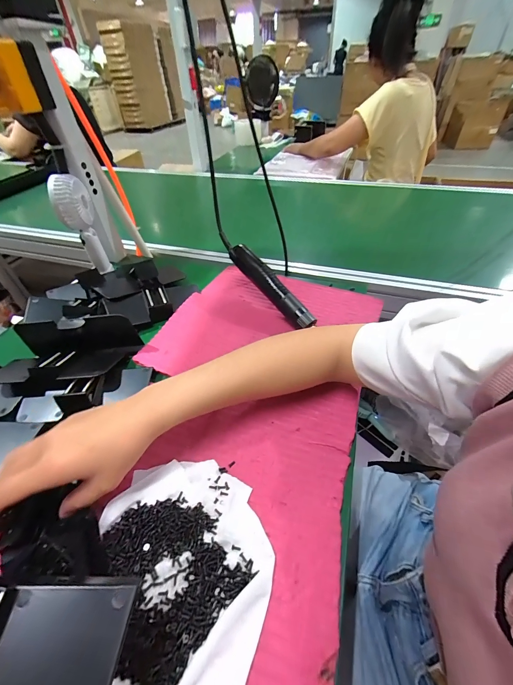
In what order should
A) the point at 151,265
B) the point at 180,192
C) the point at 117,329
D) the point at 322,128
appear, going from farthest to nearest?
1. the point at 322,128
2. the point at 180,192
3. the point at 151,265
4. the point at 117,329

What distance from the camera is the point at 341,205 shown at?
1.09 meters

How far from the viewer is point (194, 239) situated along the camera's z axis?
1.60 metres

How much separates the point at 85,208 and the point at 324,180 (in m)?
0.84

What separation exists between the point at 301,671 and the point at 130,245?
2.512ft

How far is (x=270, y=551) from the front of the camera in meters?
0.25

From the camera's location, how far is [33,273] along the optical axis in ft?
5.37

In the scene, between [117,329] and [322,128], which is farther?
[322,128]

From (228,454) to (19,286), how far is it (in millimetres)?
1148

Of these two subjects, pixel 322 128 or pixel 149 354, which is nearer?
pixel 149 354

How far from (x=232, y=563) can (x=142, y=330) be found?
0.36 m

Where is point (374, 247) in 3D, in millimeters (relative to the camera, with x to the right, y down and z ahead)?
(506, -408, 1217)

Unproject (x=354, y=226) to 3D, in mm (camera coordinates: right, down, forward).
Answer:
(398, -471, 1158)

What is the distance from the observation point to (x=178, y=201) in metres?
1.37

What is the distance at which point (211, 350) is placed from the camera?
1.430 feet

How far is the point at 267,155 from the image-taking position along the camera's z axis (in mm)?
1468

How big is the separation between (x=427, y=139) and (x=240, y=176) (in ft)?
2.47

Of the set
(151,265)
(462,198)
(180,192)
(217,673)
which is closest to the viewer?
(217,673)

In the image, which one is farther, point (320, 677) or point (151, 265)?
point (151, 265)

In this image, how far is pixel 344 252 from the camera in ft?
4.18

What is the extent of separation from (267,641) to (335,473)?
0.470ft

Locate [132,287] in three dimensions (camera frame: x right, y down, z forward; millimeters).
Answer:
(-246, -109, 564)

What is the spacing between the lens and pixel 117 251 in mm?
648
